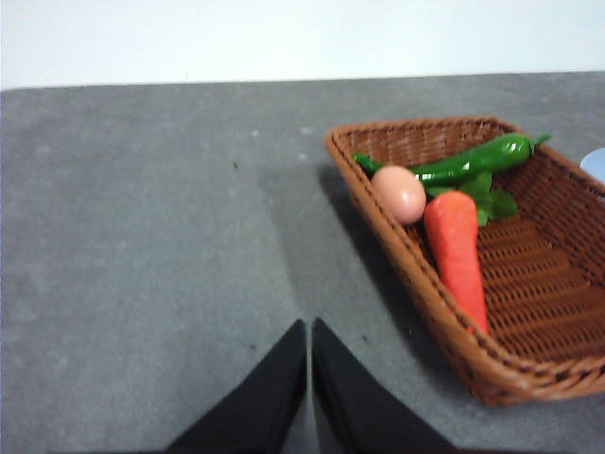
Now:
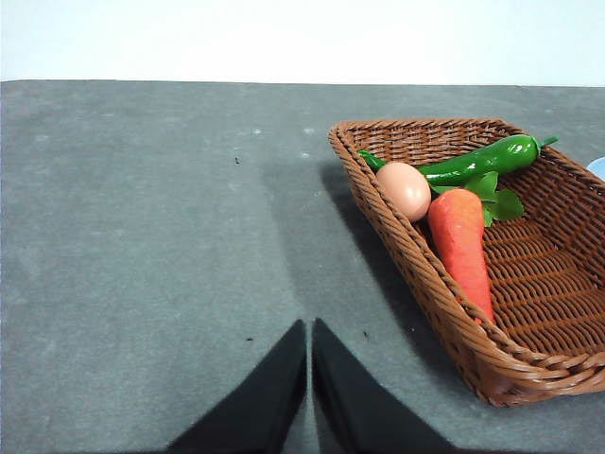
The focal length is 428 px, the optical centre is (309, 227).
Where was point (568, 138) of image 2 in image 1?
[565, 128]
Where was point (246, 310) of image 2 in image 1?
[248, 318]
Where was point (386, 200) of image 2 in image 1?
[381, 208]
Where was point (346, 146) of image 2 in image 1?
[341, 151]
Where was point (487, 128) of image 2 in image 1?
[481, 125]
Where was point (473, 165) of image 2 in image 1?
[467, 165]
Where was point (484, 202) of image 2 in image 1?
[478, 203]
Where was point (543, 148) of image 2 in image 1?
[536, 145]
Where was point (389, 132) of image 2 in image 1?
[384, 134]
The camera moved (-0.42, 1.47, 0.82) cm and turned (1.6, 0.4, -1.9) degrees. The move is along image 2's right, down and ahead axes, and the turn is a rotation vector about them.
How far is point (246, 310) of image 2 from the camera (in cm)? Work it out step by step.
Same point in image 1: (248, 318)
Lens distortion: small
With the camera's turn undone = (248, 318) rotated by (-1.6, -0.4, 1.9) degrees = (241, 329)
Shift in y = 329 - 310 = 19 px
Pixels from centre = 329 - 227 = 102 px
Depth = (focal length * move down - pixels from centre * move ahead) / shift = (428 * 1.47 - 102 * 0.82) / 19 = (629.16 - 83.64) / 19 = 545.52 / 19 = 28.7 cm
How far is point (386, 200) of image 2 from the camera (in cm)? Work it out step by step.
Same point in image 1: (381, 208)
Lens distortion: small
With the camera's turn undone = (381, 208) rotated by (-1.6, -0.4, 1.9) degrees = (378, 222)
Shift in y = 222 - 200 = 22 px
Pixels from centre = 222 - 227 = -5 px
Depth = (focal length * move down - pixels from centre * move ahead) / shift = (428 * 1.47 - (-5) * 0.82) / 22 = (629.16 - (-4.1)) / 22 = 633.26 / 22 = 28.8 cm
